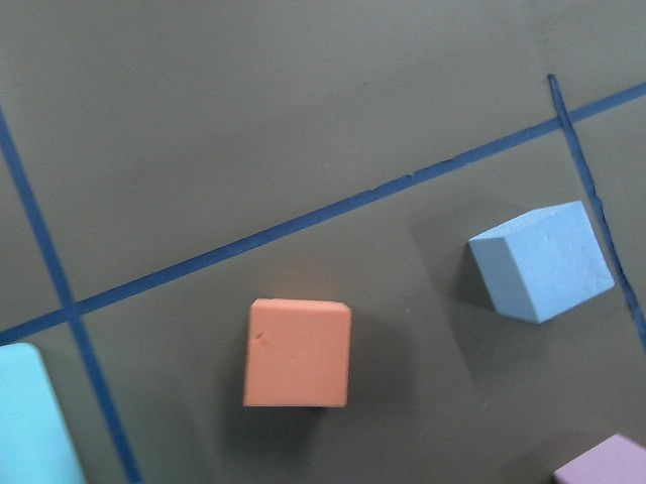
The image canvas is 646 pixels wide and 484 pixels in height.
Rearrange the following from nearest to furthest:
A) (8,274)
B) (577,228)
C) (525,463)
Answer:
1. (577,228)
2. (8,274)
3. (525,463)

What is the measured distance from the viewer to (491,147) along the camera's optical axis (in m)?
0.37

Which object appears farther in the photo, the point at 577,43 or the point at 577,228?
the point at 577,43

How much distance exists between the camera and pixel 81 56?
33.9 centimetres

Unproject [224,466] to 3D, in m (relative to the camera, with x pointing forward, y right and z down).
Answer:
(0.343, -0.072, 0.162)

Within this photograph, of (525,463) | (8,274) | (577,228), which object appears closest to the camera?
(577,228)

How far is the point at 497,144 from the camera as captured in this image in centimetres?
36.8

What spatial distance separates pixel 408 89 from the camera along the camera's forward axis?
362 mm

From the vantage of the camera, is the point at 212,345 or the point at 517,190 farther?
the point at 517,190

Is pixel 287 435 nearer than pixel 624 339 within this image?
Yes

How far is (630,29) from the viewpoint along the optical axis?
0.38m

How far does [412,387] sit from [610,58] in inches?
12.16

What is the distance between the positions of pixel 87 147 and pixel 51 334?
0.14m

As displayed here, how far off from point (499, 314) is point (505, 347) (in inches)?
1.04

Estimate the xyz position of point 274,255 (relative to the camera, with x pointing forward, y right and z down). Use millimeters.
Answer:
(349, -37, 8)

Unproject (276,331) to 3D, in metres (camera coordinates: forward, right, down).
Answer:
(0.292, -0.030, 0.054)

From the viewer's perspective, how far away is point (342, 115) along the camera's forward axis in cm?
35.6

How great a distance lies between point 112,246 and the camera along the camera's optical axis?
0.34m

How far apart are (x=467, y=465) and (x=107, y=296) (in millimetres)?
298

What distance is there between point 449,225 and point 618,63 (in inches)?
7.71

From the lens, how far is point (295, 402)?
290 millimetres

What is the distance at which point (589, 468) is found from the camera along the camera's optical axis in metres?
0.36

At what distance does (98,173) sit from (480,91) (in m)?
0.29
